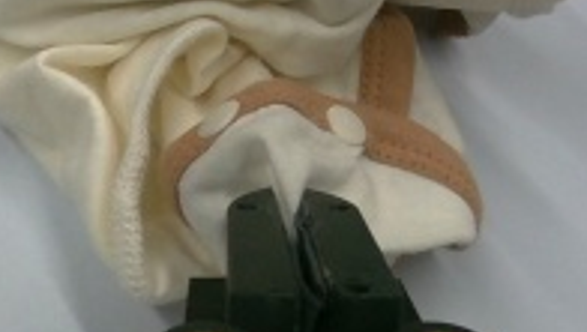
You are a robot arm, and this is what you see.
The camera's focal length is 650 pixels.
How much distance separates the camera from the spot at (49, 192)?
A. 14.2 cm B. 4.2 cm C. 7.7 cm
A.
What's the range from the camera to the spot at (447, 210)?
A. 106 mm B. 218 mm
A.
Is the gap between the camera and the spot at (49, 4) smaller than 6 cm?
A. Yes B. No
B.
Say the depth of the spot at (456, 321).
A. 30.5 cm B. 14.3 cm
B.
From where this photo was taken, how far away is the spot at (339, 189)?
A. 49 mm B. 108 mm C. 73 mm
B.
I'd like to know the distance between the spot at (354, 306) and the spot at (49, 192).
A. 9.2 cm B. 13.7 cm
A.
